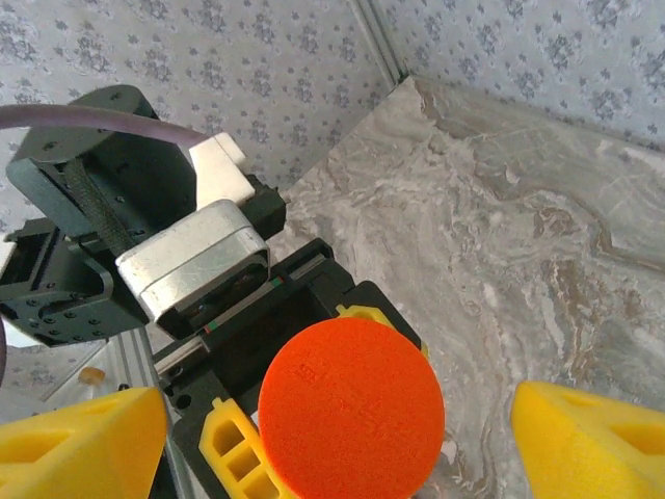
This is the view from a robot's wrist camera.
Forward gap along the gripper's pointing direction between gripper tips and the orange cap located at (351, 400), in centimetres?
0.8 centimetres

